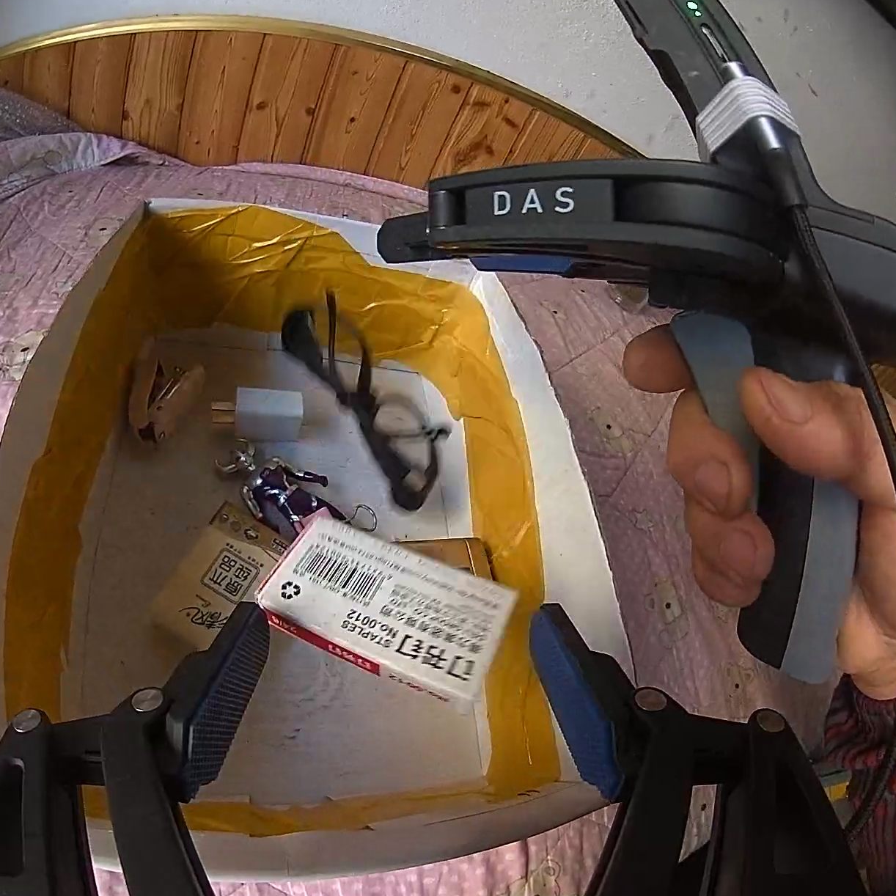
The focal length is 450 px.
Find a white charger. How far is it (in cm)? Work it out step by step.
Location: (267, 413)
Edges: (257, 388), (257, 441)
Apparent size = 441 − 388 = 53 px
True size ≈ 3.3 cm
Depth = focal length × true size / apparent size = 450 × 3.3 / 53 = 28.0 cm
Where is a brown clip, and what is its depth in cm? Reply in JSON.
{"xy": [161, 405], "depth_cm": 24.5}
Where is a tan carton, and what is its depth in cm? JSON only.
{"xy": [209, 581], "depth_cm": 20.3}
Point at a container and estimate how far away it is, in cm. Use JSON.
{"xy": [48, 434], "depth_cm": 14.8}
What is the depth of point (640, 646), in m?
0.30
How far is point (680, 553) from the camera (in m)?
0.37
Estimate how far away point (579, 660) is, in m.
0.09
